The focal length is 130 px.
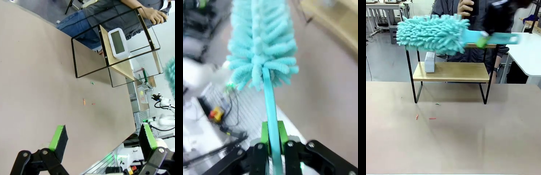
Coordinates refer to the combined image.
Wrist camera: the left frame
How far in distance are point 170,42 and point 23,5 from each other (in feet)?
10.294

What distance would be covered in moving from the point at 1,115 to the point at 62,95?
9.40 inches

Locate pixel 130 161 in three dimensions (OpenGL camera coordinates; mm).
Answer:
(343, -599, -913)

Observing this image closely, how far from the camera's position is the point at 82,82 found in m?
0.600

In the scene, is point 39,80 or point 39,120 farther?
point 39,80

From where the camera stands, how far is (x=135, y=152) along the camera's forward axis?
0.905 m

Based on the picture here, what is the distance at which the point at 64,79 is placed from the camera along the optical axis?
19.71 inches

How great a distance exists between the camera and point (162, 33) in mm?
2327

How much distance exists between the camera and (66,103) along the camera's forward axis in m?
0.477

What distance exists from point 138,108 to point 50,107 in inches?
74.77

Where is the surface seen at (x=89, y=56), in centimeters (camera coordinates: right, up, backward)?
(0.8, 17.4, -72.5)

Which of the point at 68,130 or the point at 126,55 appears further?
the point at 126,55

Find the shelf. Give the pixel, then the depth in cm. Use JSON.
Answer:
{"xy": [105, 54], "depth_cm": 49.9}

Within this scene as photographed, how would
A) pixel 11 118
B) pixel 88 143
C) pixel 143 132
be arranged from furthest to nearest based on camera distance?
pixel 88 143 > pixel 11 118 > pixel 143 132

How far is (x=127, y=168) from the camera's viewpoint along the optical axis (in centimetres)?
95.9

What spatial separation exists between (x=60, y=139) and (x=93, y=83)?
574mm

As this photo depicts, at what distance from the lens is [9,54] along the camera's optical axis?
0.324 m

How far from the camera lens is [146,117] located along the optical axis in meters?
2.572
